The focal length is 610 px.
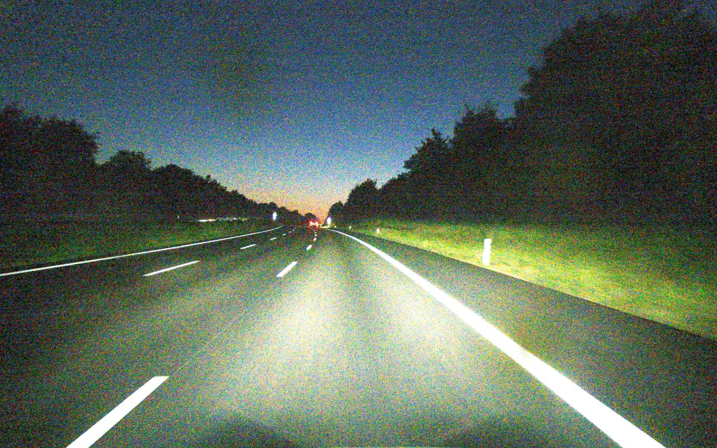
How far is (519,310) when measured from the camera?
1092cm

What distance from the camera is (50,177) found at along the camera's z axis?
7569cm

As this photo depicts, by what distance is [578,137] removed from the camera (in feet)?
94.5

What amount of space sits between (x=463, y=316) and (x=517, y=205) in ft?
79.9

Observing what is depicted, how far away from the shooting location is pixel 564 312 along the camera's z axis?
1059 centimetres

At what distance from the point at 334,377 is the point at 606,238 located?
56.5ft

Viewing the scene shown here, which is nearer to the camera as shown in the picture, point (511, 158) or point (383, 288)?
point (383, 288)

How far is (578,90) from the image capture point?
2827cm

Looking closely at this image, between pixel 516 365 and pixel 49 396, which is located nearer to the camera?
pixel 49 396

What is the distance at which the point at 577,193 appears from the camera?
2445 centimetres

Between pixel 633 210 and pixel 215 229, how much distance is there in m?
46.8

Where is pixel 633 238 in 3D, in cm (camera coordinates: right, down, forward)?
(881, 44, 1949)

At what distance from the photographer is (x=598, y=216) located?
23243mm

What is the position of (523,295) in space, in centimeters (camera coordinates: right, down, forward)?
(359, 147, 1325)

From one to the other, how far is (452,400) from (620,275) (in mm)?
10837

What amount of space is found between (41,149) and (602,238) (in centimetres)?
7483

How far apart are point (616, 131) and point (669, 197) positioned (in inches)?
266

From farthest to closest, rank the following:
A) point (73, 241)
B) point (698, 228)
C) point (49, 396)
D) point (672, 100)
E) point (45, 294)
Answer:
point (73, 241) > point (672, 100) > point (698, 228) > point (45, 294) > point (49, 396)

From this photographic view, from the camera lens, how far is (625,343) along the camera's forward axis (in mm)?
7885

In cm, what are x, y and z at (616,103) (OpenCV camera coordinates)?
(983, -437, 2313)

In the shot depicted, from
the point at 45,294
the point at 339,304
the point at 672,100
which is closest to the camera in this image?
the point at 339,304

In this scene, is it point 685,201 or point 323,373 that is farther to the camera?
point 685,201

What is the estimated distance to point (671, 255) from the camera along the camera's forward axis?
16.5 metres
